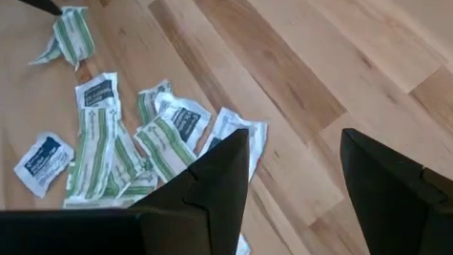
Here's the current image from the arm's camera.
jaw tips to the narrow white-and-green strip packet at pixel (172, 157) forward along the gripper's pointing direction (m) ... 0.131
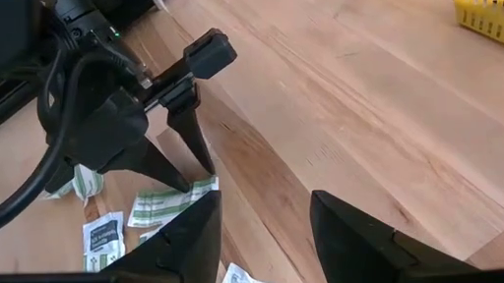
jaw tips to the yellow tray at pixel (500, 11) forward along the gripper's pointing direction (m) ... 0.145
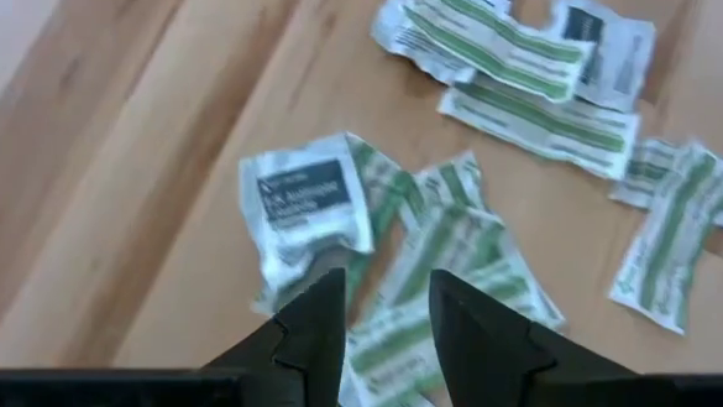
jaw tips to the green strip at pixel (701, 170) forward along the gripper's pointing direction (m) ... 0.093
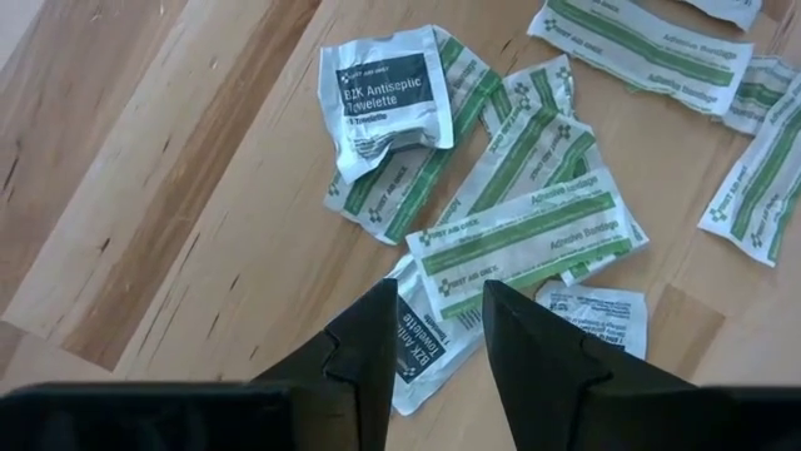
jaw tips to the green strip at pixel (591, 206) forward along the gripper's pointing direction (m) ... 0.060
